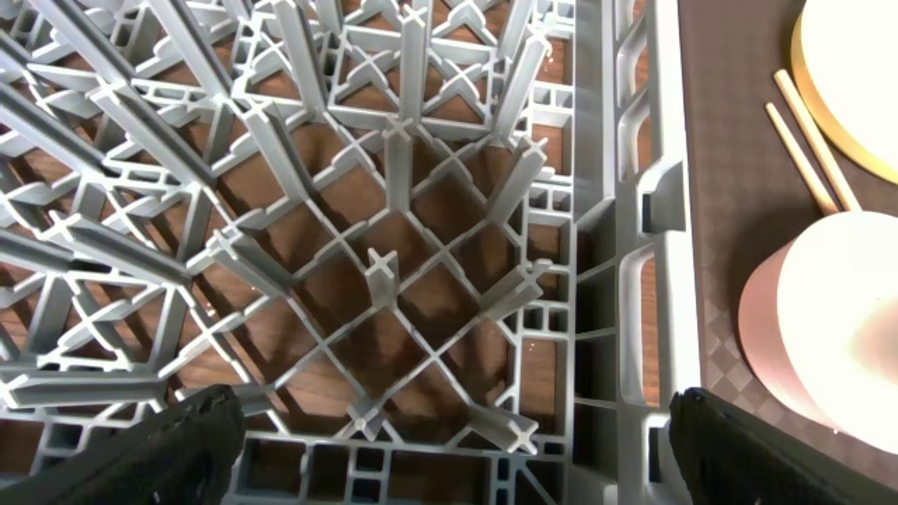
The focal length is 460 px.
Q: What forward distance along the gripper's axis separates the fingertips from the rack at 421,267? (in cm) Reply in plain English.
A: The approach depth from the fingertips to the rack at 421,267 is about 13.8 cm.
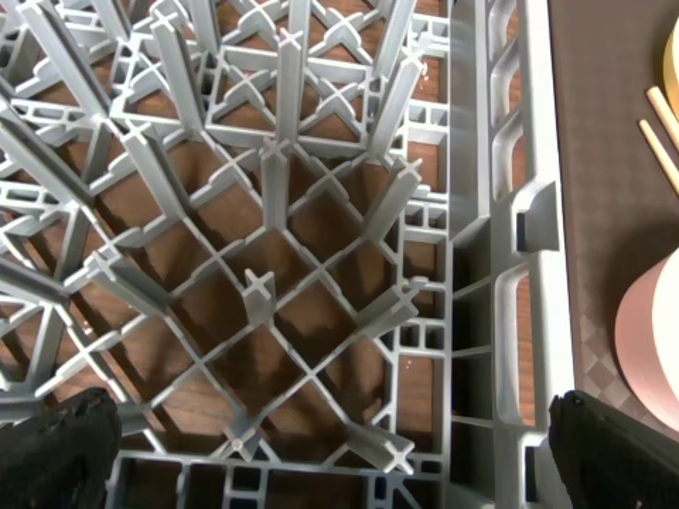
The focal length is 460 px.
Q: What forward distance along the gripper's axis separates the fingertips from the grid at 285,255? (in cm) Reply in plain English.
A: The approach depth from the fingertips to the grid at 285,255 is about 16.1 cm.
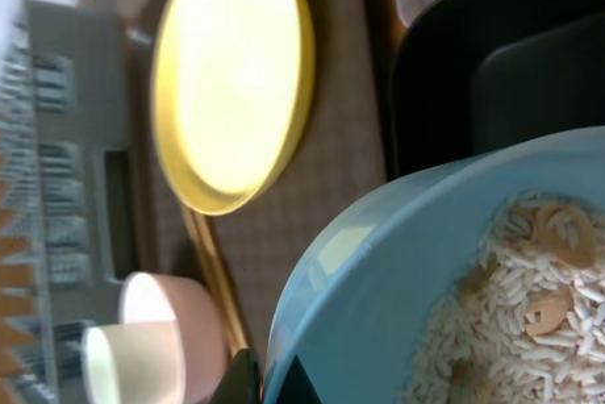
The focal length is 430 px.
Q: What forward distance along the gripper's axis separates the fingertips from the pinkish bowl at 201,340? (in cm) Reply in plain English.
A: The approach depth from the fingertips to the pinkish bowl at 201,340 is about 17.9 cm.
